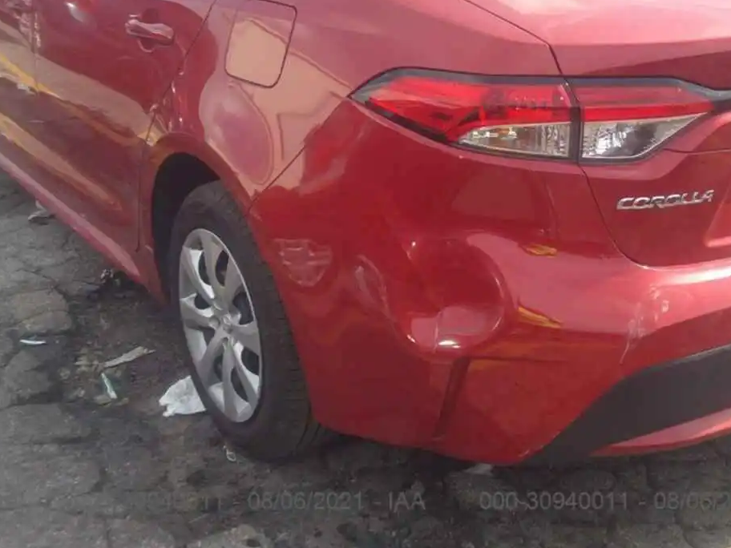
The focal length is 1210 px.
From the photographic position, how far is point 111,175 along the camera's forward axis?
3.63 meters

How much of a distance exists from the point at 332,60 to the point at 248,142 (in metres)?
0.35

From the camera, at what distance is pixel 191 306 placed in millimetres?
3280

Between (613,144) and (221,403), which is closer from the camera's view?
(613,144)

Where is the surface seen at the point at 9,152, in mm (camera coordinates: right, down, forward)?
(-1344, -464, 4701)

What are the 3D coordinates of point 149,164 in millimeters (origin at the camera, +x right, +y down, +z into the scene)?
(-579, -297, 3313)

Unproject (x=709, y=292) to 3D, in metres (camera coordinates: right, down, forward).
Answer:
(0.68, 0.04, 2.35)

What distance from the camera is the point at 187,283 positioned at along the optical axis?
10.7 ft

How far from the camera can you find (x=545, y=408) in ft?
7.88

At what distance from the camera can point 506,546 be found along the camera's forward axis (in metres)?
2.86

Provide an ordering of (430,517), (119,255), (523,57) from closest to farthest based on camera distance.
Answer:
1. (523,57)
2. (430,517)
3. (119,255)

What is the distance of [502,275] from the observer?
2328 mm

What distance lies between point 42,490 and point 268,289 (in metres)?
0.87

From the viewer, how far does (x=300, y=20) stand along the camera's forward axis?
105 inches

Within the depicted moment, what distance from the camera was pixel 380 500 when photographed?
3048mm

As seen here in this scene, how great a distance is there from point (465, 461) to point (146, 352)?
4.20 feet

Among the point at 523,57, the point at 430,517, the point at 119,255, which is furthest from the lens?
the point at 119,255

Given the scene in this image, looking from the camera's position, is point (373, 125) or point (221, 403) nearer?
point (373, 125)

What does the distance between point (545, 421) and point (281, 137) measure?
2.77ft

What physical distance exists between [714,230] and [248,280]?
1107mm

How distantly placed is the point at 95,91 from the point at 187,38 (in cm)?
62

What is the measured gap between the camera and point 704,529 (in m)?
2.87

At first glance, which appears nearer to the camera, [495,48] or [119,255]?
[495,48]
